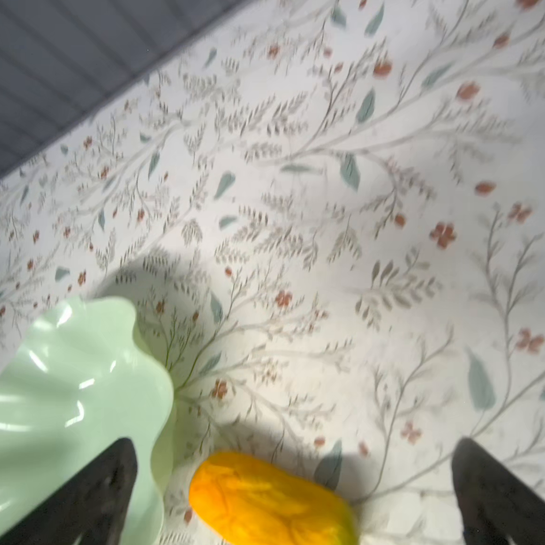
**Tell me the end-effector-frame translation to the yellow-orange elongated fruit. Report lengths in meters.**
0.014 to the left / 0.119 down / 0.051 forward

**How much do the fingers need to go left or right to get in line with the pale green fruit bowl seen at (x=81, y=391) (meters)?**
0.210 to the left

**Camera-to-pale green fruit bowl range (meters)? Number only.**
0.315

